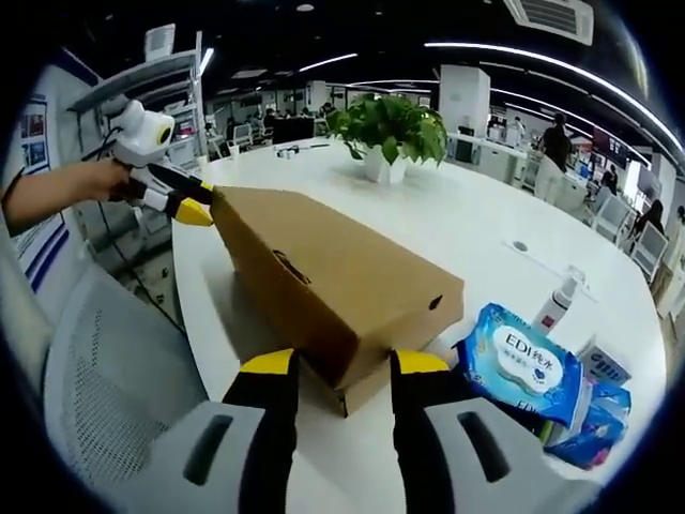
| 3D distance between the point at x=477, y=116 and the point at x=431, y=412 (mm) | 5763 |
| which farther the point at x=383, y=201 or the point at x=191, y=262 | point at x=383, y=201 |
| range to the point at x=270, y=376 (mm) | 81 |
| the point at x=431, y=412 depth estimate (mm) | 55 |
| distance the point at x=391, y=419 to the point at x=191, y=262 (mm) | 422 |
